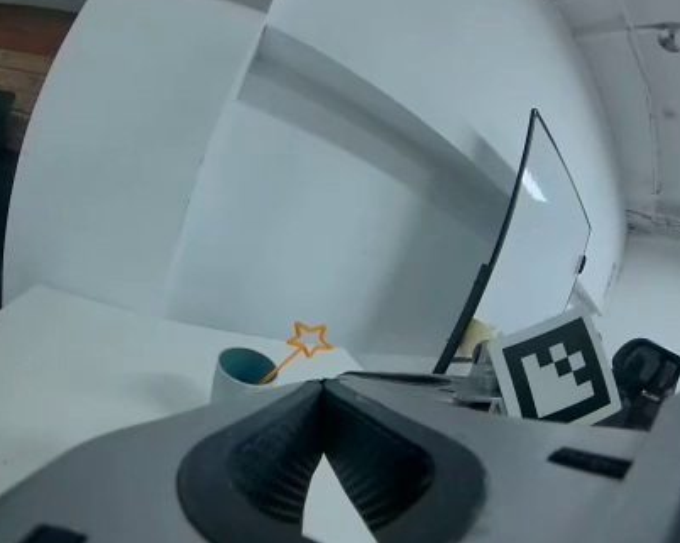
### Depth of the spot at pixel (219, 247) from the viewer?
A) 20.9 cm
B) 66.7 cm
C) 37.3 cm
B

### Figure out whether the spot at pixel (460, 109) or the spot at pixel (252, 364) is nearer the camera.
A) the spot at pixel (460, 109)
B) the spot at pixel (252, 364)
B

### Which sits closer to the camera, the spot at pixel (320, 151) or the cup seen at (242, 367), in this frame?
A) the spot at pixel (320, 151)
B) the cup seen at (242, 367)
B

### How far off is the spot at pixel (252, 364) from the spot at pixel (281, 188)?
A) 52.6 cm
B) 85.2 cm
A

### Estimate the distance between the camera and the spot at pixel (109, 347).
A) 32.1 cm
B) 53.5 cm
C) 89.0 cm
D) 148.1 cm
A

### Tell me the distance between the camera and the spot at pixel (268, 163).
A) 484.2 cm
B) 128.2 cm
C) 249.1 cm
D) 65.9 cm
D

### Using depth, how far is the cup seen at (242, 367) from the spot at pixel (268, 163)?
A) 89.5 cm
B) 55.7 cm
B

